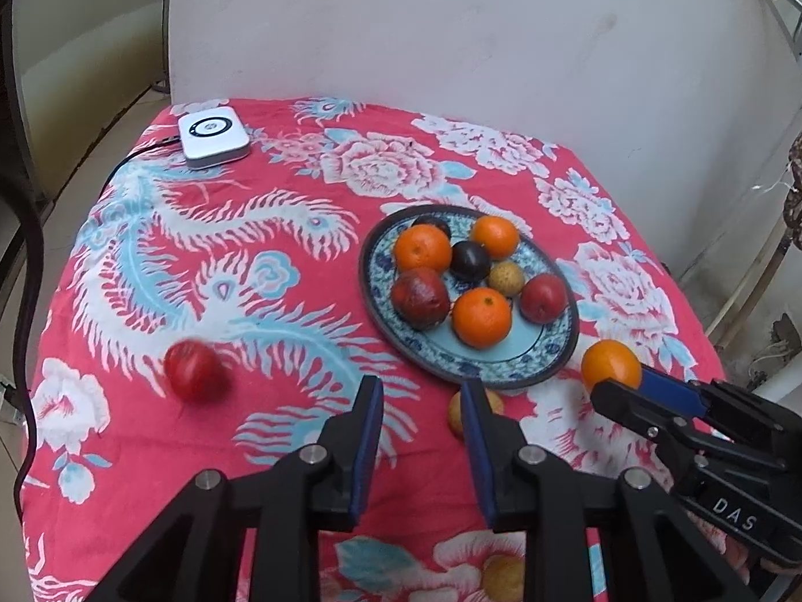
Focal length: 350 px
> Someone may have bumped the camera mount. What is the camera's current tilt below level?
Roughly 51°.
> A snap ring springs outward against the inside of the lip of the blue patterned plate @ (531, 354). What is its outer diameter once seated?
Roughly 136mm.
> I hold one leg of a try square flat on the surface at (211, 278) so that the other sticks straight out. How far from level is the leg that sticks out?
Roughly 90°.
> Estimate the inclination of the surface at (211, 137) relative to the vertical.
Roughly 87°.
